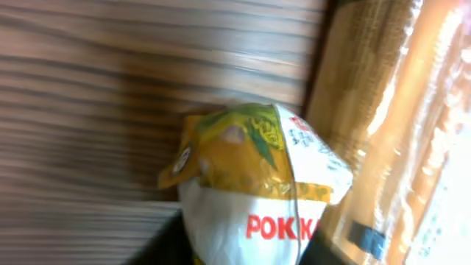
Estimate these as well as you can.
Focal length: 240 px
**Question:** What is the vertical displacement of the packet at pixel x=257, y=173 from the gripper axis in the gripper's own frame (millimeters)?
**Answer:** 38 mm up

